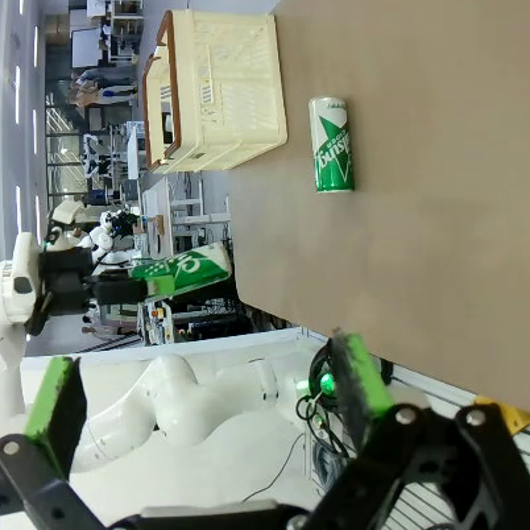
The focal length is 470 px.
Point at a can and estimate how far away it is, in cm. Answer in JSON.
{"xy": [327, 111], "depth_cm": 61.7}
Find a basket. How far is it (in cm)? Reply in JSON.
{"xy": [210, 82], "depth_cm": 79.2}
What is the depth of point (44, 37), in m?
5.136
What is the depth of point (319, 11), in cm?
67.5
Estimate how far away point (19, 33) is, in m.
4.929
